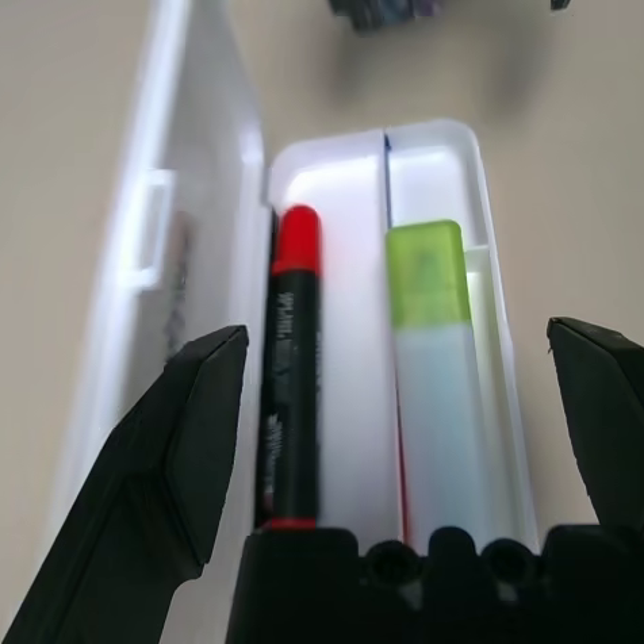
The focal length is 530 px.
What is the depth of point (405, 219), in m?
0.212
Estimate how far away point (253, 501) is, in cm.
16.8
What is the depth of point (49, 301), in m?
0.231
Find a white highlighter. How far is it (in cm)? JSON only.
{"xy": [433, 387], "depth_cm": 16.9}
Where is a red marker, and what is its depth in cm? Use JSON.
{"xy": [292, 380], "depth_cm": 18.1}
